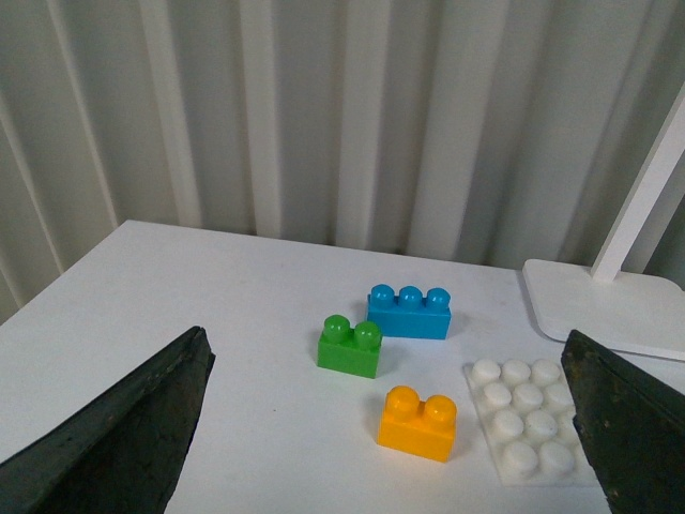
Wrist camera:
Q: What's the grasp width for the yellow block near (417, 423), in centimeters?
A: 6.3
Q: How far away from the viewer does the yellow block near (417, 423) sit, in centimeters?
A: 36.3
